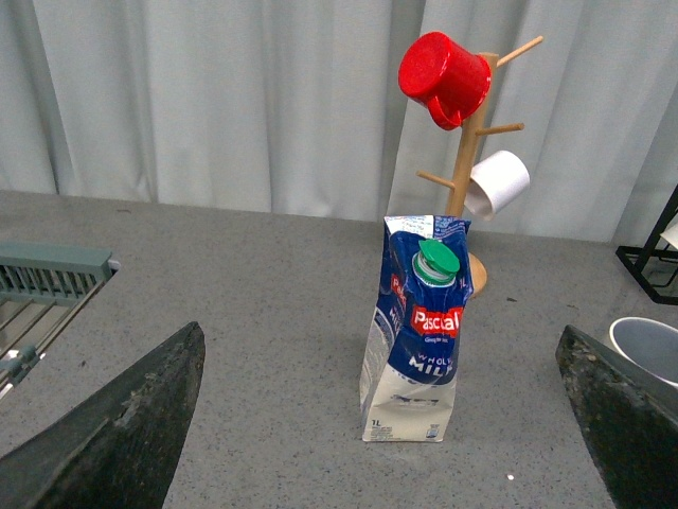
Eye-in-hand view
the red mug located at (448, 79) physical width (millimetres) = 65
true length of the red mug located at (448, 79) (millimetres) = 91
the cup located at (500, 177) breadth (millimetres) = 88
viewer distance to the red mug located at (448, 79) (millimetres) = 403
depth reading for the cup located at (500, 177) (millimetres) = 522
